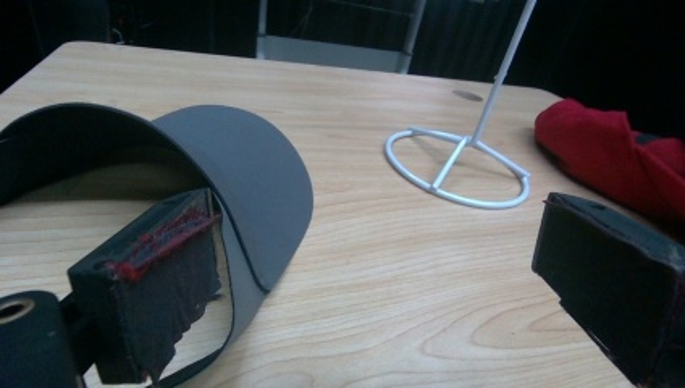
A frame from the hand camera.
### From where the camera stands, is the point at x=138, y=21 or the point at x=621, y=319 closer?
The point at x=621, y=319.

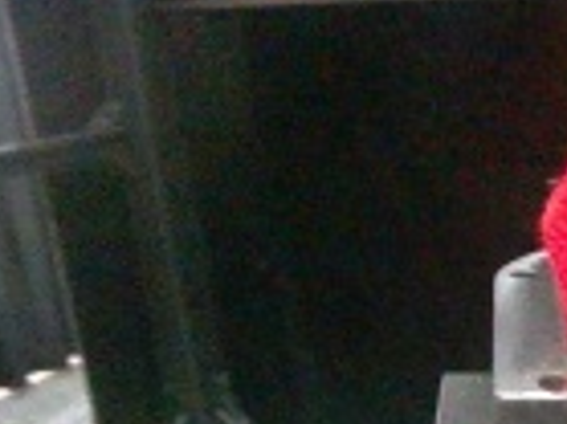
### From where the camera stands, is the point at x=14, y=421 or the point at x=389, y=246 closer?
The point at x=389, y=246.

